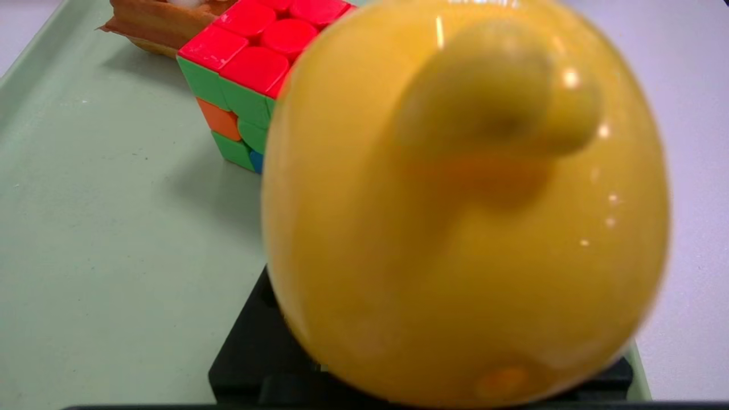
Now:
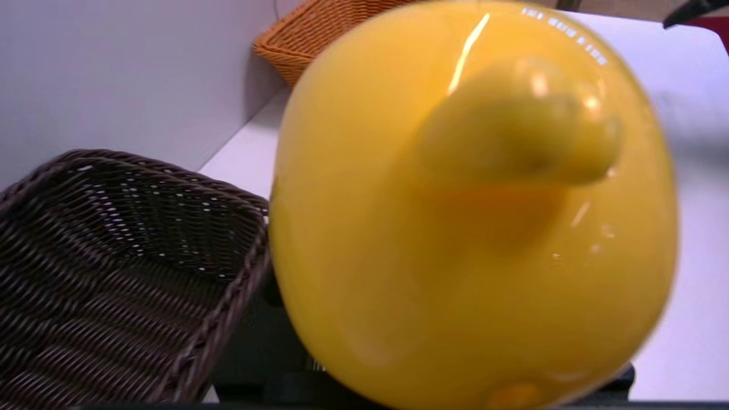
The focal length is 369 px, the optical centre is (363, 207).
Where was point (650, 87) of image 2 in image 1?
out of view
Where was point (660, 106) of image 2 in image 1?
out of view
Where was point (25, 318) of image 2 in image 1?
out of view
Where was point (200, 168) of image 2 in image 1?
out of view
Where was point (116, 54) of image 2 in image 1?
out of view
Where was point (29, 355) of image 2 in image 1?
out of view
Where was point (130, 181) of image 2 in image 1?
out of view
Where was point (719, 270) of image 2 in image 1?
[694, 88]
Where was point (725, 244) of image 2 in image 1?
[691, 51]
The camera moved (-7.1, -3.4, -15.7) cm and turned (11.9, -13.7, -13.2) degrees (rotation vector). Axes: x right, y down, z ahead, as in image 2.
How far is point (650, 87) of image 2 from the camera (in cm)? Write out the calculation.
In image 1: out of view, so can't triangulate
Estimated depth ≈ 50.5 cm
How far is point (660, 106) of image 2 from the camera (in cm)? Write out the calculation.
In image 1: out of view, so can't triangulate
Estimated depth ≈ 47.5 cm
